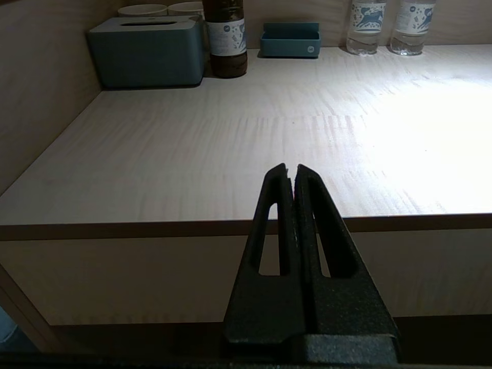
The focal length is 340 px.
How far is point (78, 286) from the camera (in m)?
0.323
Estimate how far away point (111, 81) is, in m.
0.482
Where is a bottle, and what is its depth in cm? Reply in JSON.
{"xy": [229, 41], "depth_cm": 49.0}
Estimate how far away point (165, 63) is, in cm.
47.1
